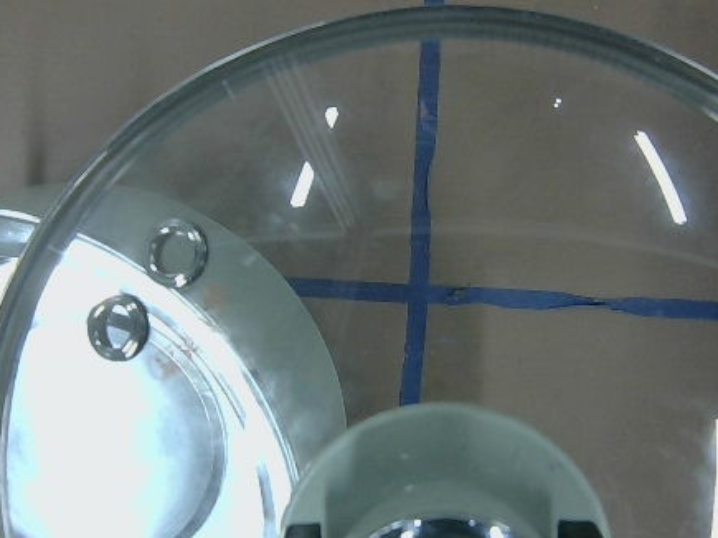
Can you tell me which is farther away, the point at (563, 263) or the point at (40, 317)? The point at (563, 263).
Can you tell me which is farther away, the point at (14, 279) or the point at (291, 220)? The point at (291, 220).
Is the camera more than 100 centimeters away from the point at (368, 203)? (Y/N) N.
